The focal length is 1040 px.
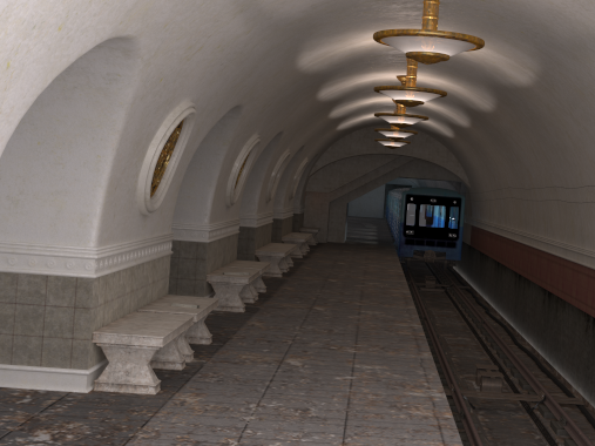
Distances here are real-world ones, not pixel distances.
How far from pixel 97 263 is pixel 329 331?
515cm

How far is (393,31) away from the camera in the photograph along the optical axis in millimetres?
8896

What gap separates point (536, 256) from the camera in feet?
66.0

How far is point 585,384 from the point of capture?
1541 cm

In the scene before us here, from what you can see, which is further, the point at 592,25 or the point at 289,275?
the point at 289,275

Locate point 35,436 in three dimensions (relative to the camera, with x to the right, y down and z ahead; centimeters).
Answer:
(-182, 149, 754)

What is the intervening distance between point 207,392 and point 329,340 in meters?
3.70

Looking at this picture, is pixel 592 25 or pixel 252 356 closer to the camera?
pixel 592 25

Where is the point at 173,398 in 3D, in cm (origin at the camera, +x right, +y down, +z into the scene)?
(-105, 149, 902)

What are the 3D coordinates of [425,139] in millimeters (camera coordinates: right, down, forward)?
(4103, -2692, 33139)

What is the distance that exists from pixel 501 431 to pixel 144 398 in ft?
20.2

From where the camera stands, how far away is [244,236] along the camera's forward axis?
2103cm

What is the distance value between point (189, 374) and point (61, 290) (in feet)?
5.53

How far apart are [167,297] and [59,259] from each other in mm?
3054

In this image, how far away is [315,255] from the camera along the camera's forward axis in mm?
28498

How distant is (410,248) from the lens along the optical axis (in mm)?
35220

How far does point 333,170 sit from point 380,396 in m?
24.9

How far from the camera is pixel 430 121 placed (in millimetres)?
28057

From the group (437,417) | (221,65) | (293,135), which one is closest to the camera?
(437,417)

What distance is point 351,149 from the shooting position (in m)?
33.3

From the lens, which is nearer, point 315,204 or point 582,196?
point 582,196

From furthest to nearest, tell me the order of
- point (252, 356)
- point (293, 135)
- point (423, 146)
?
1. point (423, 146)
2. point (293, 135)
3. point (252, 356)

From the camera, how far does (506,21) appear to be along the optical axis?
37.4 ft
